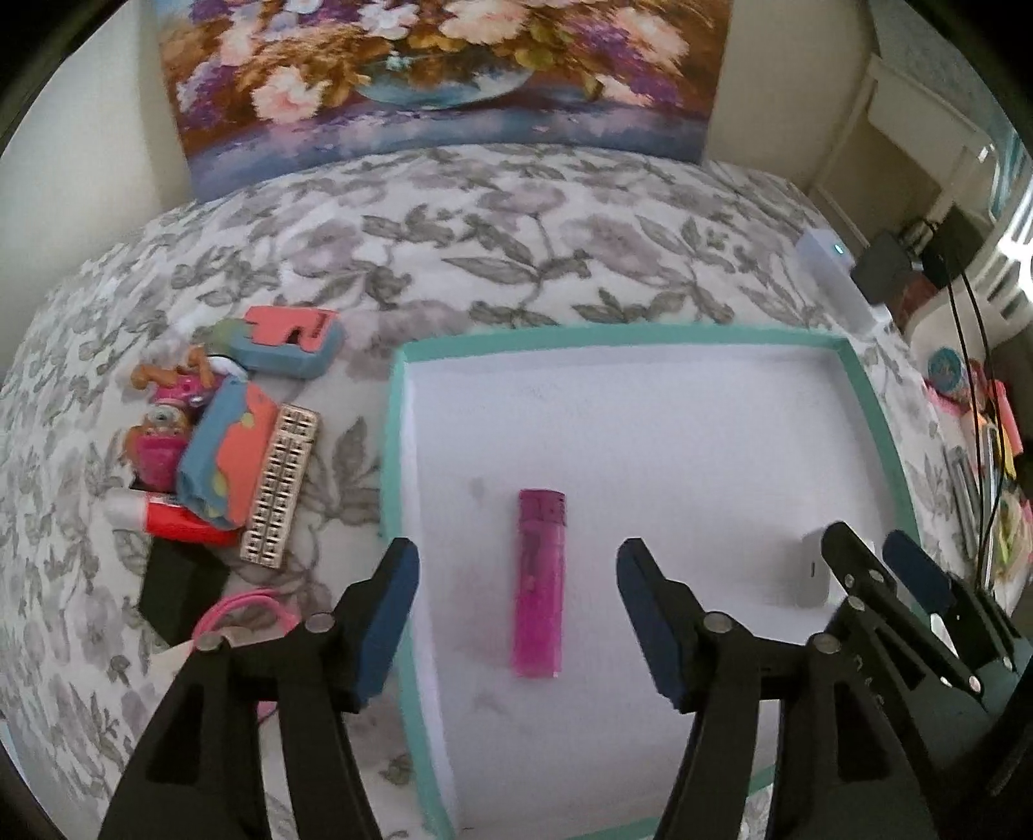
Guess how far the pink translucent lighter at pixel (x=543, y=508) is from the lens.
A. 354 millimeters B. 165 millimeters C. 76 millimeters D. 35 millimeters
B. 165 millimeters
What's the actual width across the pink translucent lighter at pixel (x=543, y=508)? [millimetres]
18 millimeters
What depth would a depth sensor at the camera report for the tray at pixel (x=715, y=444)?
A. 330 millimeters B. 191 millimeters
B. 191 millimeters
